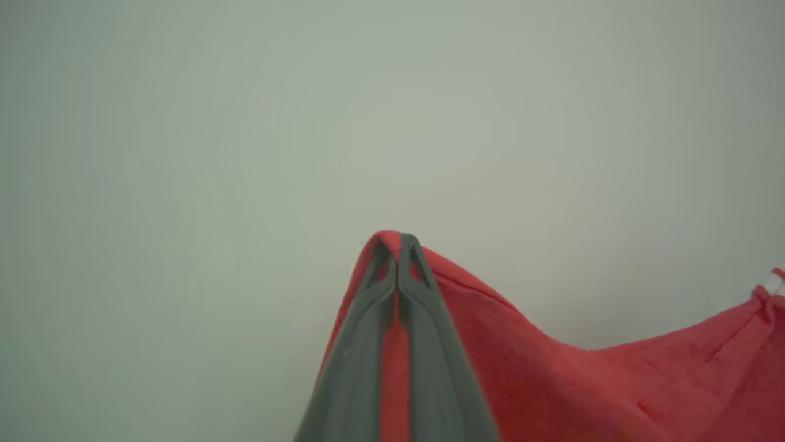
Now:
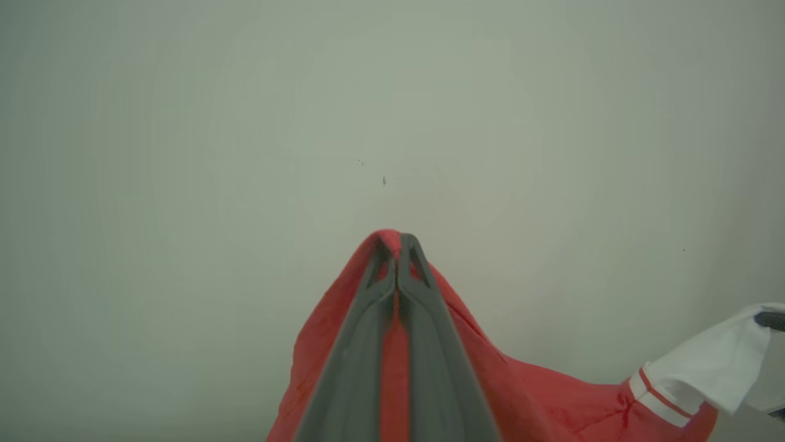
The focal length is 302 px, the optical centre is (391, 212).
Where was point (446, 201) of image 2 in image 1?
[494, 285]
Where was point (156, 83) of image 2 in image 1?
[150, 149]
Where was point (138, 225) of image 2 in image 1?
[130, 309]
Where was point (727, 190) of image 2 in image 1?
out of view
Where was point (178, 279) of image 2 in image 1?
[173, 370]
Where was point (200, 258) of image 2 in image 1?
[197, 348]
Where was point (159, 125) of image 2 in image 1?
[154, 197]
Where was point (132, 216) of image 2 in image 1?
[123, 298]
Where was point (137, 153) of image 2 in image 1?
[129, 229]
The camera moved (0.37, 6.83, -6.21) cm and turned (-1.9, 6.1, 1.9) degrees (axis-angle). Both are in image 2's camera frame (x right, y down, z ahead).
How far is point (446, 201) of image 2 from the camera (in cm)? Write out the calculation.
In image 1: (494, 285)
Lens distortion: small
Without the rotation = (494, 285) rotated by (1.9, -6.1, -1.9) degrees = (461, 270)
Shift in y = 270 - 201 = 69 px
Pixels from centre = 270 - 212 = 58 px
Depth = (focal length · move down - pixels from centre · move ahead) / shift = (302 · 6.83 - 58 · (-6.21)) / 69 = (2062.66 - (-360.18)) / 69 = 2422.84 / 69 = 35.1 cm
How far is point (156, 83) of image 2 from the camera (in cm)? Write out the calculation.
In image 1: (150, 149)
Lens distortion: too large to triangulate
Estimated depth ≈ 26.8 cm
